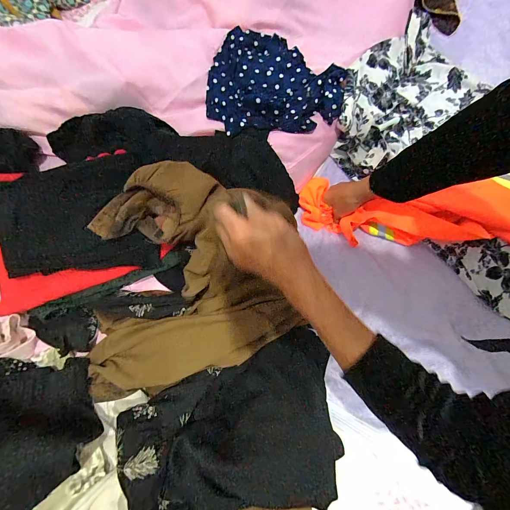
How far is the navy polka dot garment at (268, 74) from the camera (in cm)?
58.8
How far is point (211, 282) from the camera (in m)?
0.392
